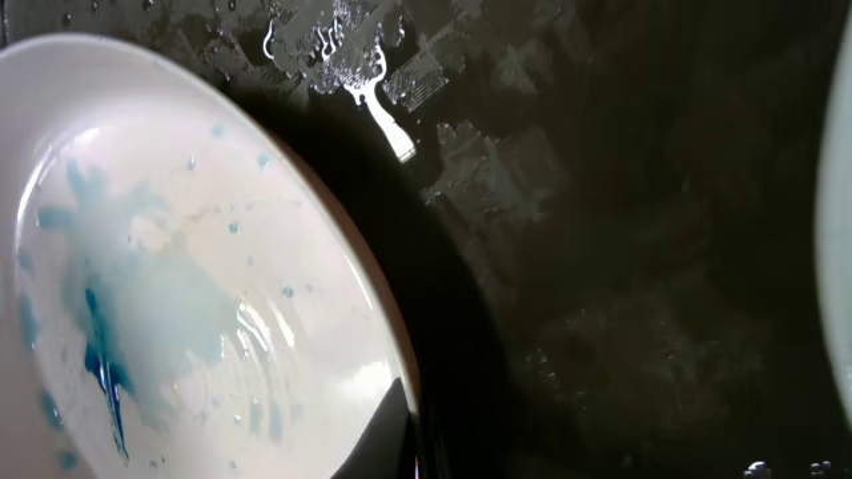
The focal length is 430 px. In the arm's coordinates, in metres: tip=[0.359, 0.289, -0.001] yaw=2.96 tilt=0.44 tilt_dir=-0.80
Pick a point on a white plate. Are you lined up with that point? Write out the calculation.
White plate: at (200, 308)
Where the gripper would land: (428, 387)
Error right in the picture ≈ -0.068 m
Error up in the picture ≈ 0.010 m
Picture right, in the arm's axes = (cos(yaw), sin(yaw)) = (cos(2.96), sin(2.96)) = (-0.984, 0.181)
Picture up, in the arm's axes = (-sin(yaw), cos(yaw)) = (-0.181, -0.984)
Move = error right × picture right + error up × picture up = -0.068 × (-0.984, 0.181) + 0.010 × (-0.181, -0.984) = (0.065, -0.022) m
New position = tip + move = (0.359, 0.289) + (0.065, -0.022) = (0.424, 0.267) m
Length of the move = √(0.065² + (-0.022)²) = 0.069 m
Lined up (within 0.02 m)? 0.069 ≥ 0.02, so no
